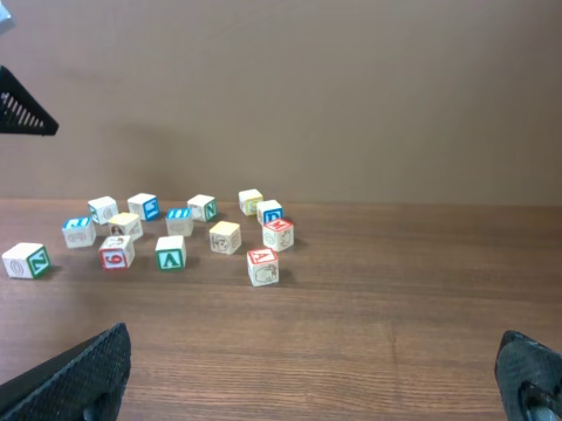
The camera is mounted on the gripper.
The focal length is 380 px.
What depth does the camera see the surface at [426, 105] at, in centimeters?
55.4 cm.
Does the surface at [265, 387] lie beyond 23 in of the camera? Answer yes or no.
No.
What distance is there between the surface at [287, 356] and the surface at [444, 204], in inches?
16.2 in.
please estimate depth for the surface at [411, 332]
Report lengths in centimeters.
35.6 cm.
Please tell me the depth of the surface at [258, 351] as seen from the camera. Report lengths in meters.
0.348 m.
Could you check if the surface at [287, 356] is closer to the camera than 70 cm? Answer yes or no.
Yes.
